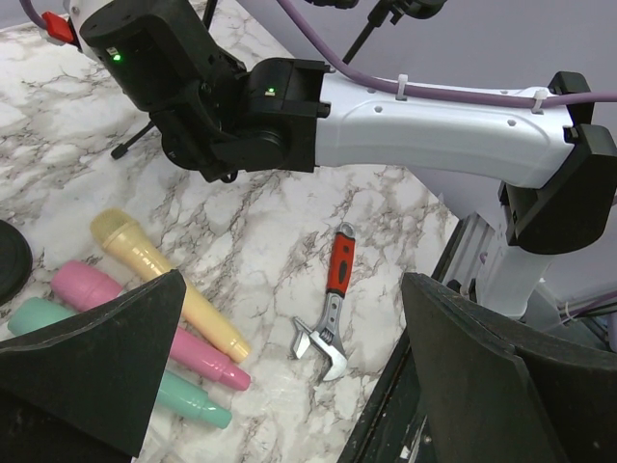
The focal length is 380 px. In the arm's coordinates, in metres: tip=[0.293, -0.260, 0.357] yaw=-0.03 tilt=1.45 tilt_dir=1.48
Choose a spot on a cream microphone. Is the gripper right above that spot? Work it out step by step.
Cream microphone: at (119, 233)
Going straight down, the gripper lands at: (172, 396)
Gap right in the picture ≈ -0.089 m
Gap up in the picture ≈ 0.158 m
Picture right, in the arm's axes = (cos(yaw), sin(yaw)) = (cos(-0.03), sin(-0.03)) = (1.000, -0.030)
Picture up, in the arm's axes = (-sin(yaw), cos(yaw)) = (0.030, 1.000)
Move = gap right · picture right + gap up · picture up = -0.089 · (1.000, -0.030) + 0.158 · (0.030, 1.000) = (-0.084, 0.161) m
Goal = tip + move = (0.293, -0.260) + (-0.084, 0.161) = (0.209, -0.099) m
Length of the move = √((-0.084)² + 0.161²) = 0.182 m
Lined up (within 0.02 m)? 0.182 ≥ 0.02, so no
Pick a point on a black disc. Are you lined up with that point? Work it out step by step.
Black disc: at (15, 255)
Going straight down, the gripper lands at: (172, 396)
Gap right in the picture ≈ -0.179 m
Gap up in the picture ≈ 0.125 m
Picture right, in the arm's axes = (cos(yaw), sin(yaw)) = (cos(-0.03), sin(-0.03)) = (1.000, -0.030)
Picture up, in the arm's axes = (-sin(yaw), cos(yaw)) = (0.030, 1.000)
Move = gap right · picture right + gap up · picture up = -0.179 · (1.000, -0.030) + 0.125 · (0.030, 1.000) = (-0.175, 0.130) m
Goal = tip + move = (0.293, -0.260) + (-0.175, 0.130) = (0.118, -0.130) m
Length of the move = √((-0.175)² + 0.130²) = 0.218 m
Lined up (within 0.02 m)? 0.218 ≥ 0.02, so no
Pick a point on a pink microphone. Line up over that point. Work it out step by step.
Pink microphone: at (78, 284)
Going straight down, the gripper lands at: (172, 396)
Gap right in the picture ≈ -0.112 m
Gap up in the picture ≈ 0.097 m
Picture right, in the arm's axes = (cos(yaw), sin(yaw)) = (cos(-0.03), sin(-0.03)) = (1.000, -0.030)
Picture up, in the arm's axes = (-sin(yaw), cos(yaw)) = (0.030, 1.000)
Move = gap right · picture right + gap up · picture up = -0.112 · (1.000, -0.030) + 0.097 · (0.030, 1.000) = (-0.109, 0.100) m
Goal = tip + move = (0.293, -0.260) + (-0.109, 0.100) = (0.184, -0.160) m
Length of the move = √((-0.109)² + 0.100²) = 0.148 m
Already lined up (within 0.02 m)? 0.148 ≥ 0.02, so no
